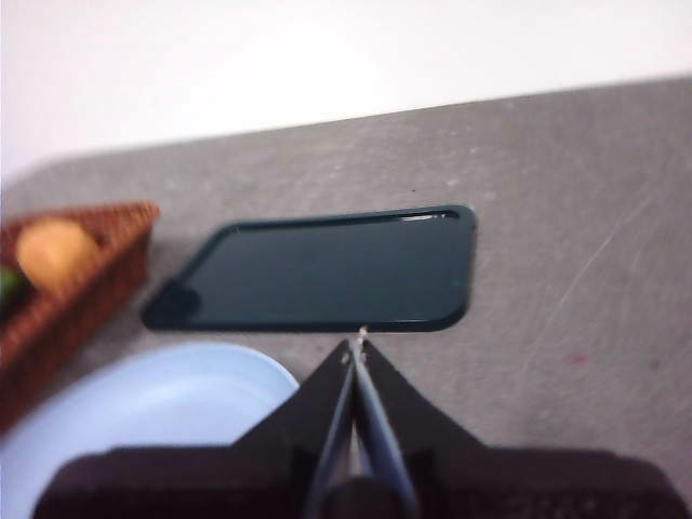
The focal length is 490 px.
the spot at pixel (470, 315) distance from viewpoint (inches) = 13.0
the spot at pixel (662, 255) camera depth (inches) = 13.2
lens-to-spot at pixel (400, 136) distance (inches) = 26.0
range the spot at pixel (662, 255) to the spot at pixel (542, 79) (inches) = 17.0
the spot at pixel (542, 79) camera range (inches) = 27.0
the spot at pixel (622, 230) z distance from camera (inches) = 14.5
nearer to lens (the spot at pixel (174, 442) / the spot at pixel (551, 195)) = spot at pixel (174, 442)
